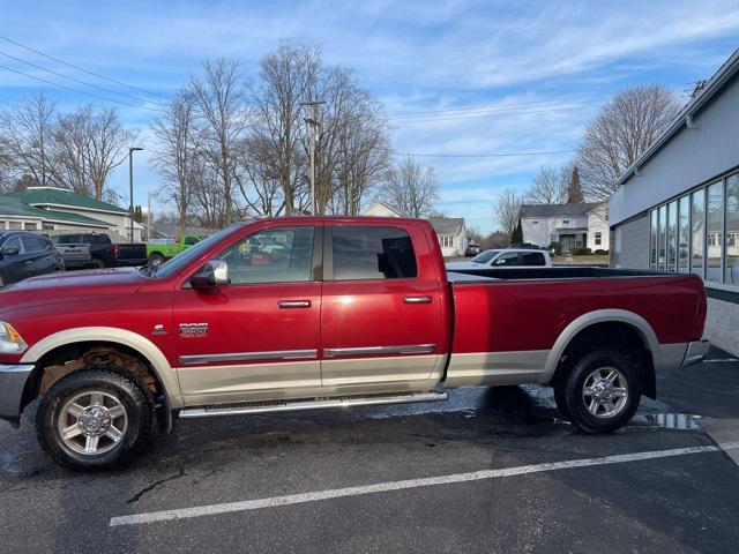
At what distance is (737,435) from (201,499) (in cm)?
460

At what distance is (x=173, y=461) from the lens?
4512 mm

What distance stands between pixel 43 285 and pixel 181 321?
3.74 ft

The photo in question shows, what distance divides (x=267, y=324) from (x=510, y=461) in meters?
2.21

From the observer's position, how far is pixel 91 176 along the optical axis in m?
64.9

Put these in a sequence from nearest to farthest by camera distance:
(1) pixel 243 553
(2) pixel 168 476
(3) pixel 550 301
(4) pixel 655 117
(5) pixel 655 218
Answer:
(1) pixel 243 553 < (2) pixel 168 476 < (3) pixel 550 301 < (5) pixel 655 218 < (4) pixel 655 117

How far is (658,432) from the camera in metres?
5.21

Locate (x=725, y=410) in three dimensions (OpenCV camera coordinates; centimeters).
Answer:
(370, 138, 586)

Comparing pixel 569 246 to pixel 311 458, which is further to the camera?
pixel 569 246

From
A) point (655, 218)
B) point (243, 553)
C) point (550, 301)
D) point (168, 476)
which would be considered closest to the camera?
point (243, 553)

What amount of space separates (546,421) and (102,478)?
3.96 m

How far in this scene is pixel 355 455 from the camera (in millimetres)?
4633

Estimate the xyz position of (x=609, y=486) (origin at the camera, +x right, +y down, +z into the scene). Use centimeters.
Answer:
(170, 149, 401)

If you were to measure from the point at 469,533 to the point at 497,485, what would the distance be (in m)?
0.75

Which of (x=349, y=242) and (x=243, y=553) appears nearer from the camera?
(x=243, y=553)

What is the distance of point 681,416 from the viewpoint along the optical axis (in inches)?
225

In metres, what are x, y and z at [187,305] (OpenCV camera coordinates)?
(-1.38, 0.21, 4.27)

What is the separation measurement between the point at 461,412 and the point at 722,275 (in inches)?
290

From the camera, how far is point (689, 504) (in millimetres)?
3723

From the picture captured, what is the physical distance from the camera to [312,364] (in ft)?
14.8

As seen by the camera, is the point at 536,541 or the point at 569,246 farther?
the point at 569,246

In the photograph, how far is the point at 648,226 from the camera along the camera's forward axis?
60.5 feet

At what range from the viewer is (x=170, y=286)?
431 centimetres
